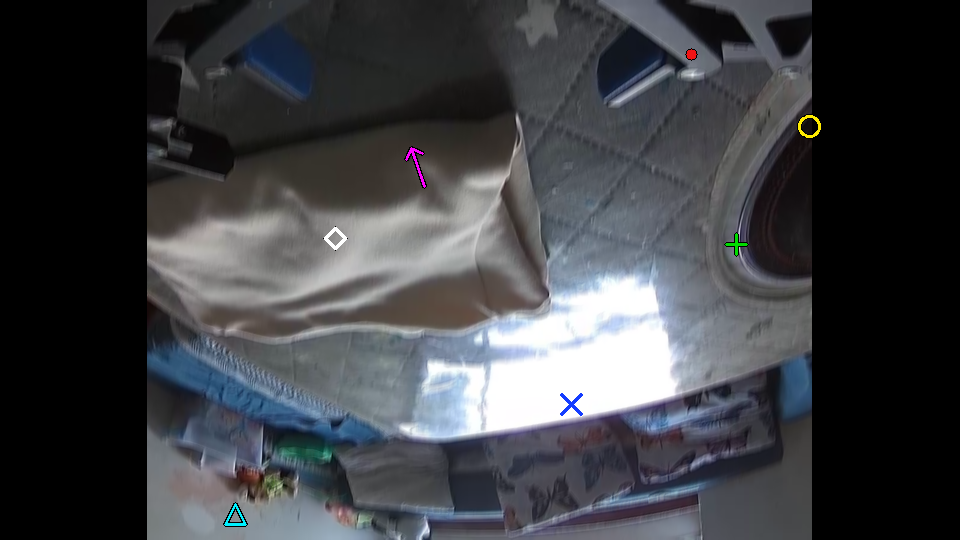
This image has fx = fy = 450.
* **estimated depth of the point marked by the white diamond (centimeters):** 21
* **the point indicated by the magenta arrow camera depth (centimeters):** 17
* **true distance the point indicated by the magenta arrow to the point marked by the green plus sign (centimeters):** 22
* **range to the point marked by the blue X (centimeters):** 52
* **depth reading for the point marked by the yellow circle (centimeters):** 18
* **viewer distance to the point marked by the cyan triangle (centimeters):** 177
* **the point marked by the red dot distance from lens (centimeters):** 8
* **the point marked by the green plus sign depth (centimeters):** 27
